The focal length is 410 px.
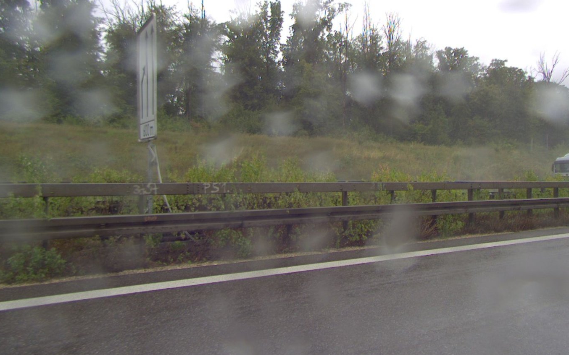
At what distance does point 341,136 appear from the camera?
4797 centimetres

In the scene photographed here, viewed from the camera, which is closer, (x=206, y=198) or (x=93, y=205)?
(x=93, y=205)

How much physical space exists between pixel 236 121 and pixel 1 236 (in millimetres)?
46582

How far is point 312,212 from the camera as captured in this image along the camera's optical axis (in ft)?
25.6

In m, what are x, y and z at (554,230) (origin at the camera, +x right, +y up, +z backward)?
(6.48, -1.23, -9.76)

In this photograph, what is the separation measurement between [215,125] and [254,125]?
32.3 feet

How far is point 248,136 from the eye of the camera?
4072cm

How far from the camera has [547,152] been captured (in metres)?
66.3

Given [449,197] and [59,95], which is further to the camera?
[59,95]

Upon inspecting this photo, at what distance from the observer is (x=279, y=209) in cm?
748

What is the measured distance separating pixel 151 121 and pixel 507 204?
9.03m

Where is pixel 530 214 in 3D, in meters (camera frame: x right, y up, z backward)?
(6.62, -0.96, -10.96)

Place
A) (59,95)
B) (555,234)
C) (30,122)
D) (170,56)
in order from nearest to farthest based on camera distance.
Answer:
(170,56) < (555,234) < (30,122) < (59,95)

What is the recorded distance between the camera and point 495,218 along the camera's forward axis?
1041 cm

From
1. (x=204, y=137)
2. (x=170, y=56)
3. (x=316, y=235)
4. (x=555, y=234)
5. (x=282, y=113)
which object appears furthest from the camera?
(x=282, y=113)

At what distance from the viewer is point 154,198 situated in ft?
24.5

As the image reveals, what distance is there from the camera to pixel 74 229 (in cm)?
588

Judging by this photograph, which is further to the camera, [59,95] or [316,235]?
[59,95]

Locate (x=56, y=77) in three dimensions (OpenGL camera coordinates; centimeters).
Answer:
(-2383, 1010, -4380)

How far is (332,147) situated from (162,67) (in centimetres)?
3692

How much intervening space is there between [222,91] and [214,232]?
70561mm

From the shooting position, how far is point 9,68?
42.0 metres

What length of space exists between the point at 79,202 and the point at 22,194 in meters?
2.30
